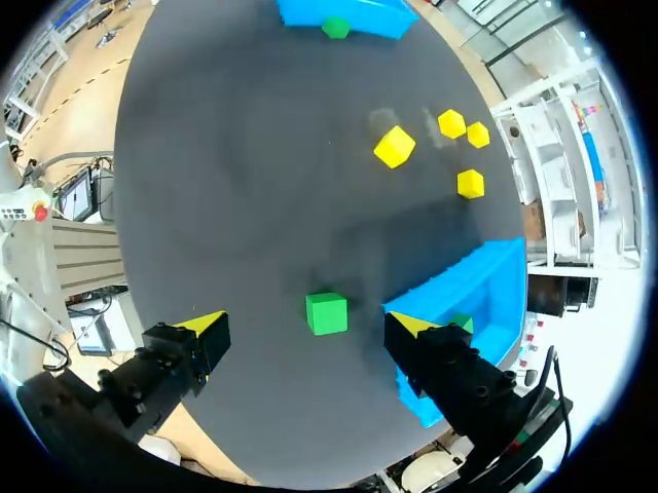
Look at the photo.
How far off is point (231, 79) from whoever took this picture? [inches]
Estimated at 7.3in.
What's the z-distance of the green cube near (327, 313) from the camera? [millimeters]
170mm, roughly.
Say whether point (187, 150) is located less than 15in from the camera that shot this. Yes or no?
Yes.
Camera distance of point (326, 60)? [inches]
I'd say 8.3in.
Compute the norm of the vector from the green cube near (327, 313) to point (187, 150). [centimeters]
Looks like 20.5cm.
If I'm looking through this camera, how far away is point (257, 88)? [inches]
Approximately 7.6in.
